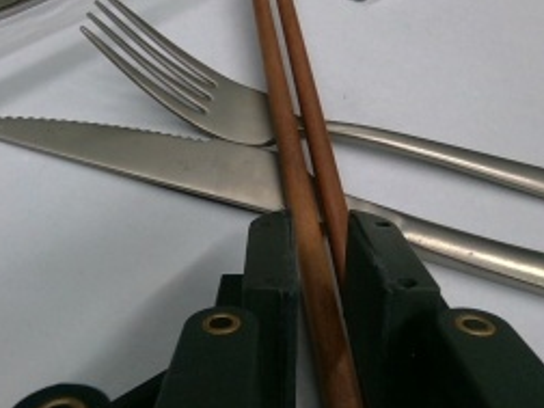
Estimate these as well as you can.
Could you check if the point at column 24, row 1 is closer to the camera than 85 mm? No.
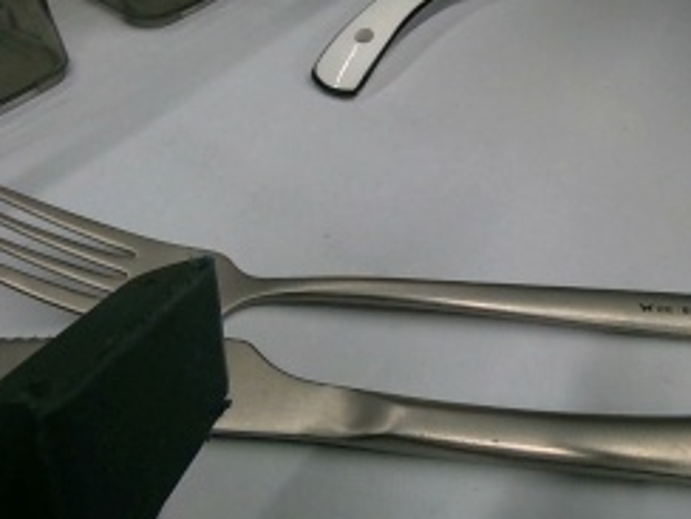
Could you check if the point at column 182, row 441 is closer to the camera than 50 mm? No.
